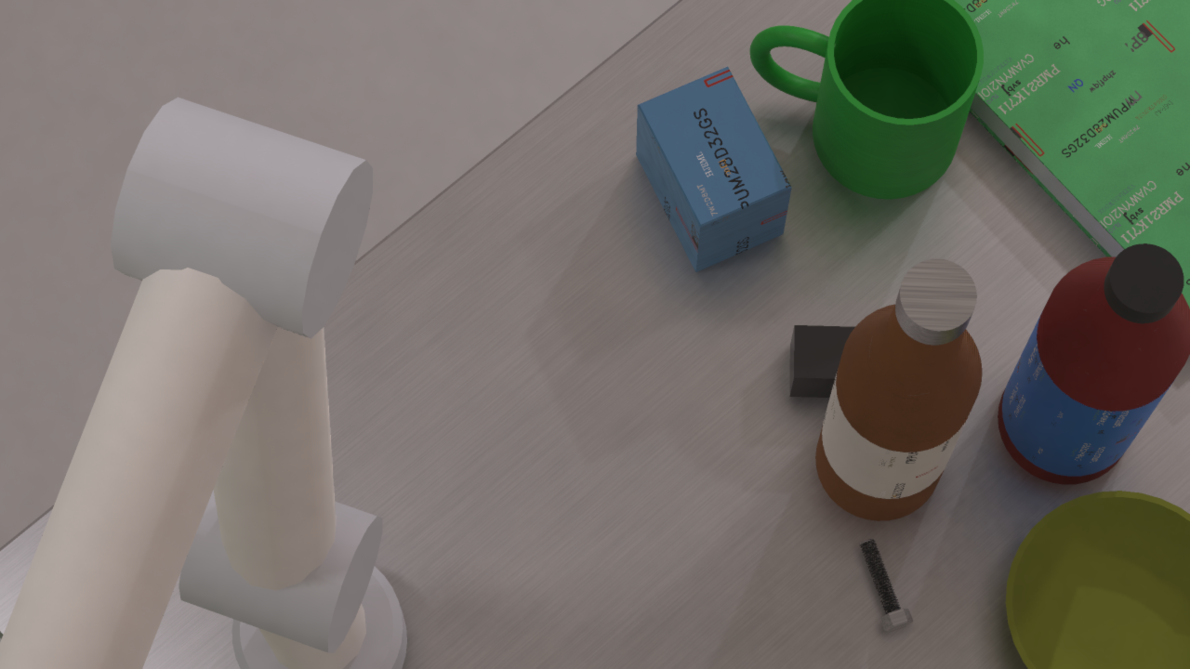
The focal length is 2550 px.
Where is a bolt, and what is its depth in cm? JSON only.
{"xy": [884, 589], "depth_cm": 117.9}
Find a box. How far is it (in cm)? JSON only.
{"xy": [712, 169], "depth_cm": 119.2}
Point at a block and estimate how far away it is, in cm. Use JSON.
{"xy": [815, 359], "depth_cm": 119.5}
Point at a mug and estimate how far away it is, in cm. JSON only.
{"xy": [889, 79], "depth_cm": 127.0}
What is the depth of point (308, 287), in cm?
77.6
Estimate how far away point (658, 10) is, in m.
2.254
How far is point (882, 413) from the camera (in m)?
1.063
